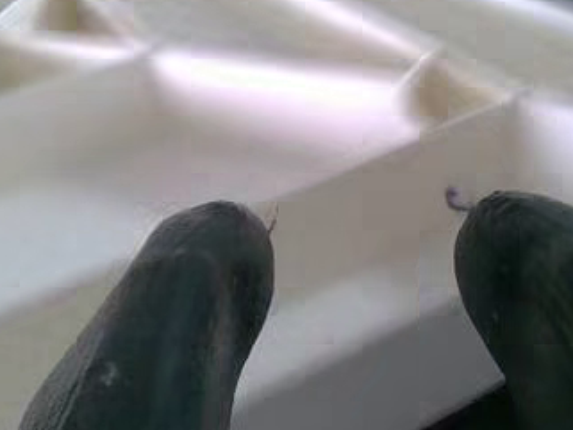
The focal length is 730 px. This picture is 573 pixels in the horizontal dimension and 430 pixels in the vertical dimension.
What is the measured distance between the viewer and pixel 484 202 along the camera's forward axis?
0.333 feet

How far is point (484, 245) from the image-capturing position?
0.092 metres

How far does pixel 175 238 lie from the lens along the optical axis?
0.083 meters

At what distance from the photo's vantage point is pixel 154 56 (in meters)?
0.247
